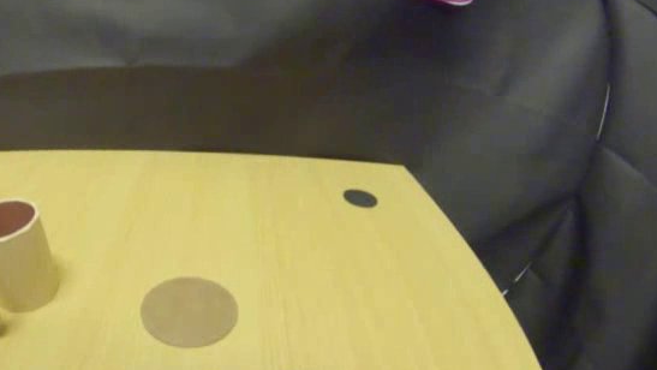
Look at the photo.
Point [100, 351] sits 253 mm from the camera.
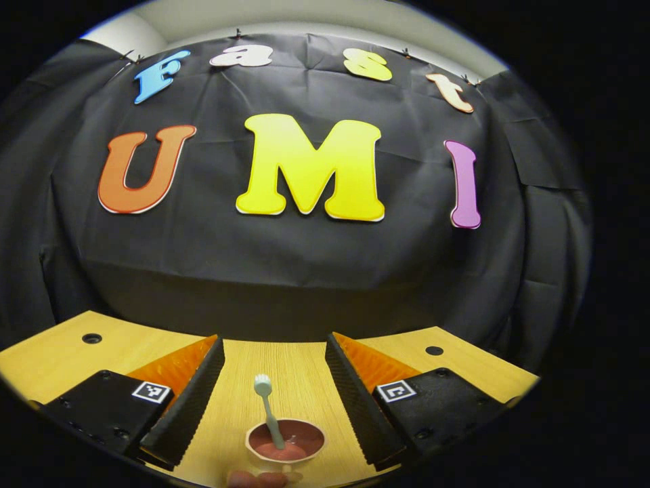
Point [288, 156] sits 425 mm from the camera.
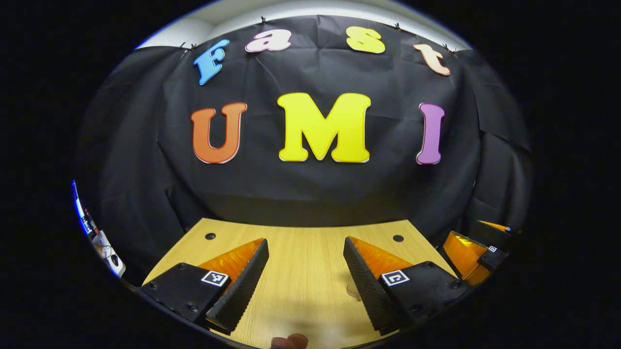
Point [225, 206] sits 452 mm from the camera.
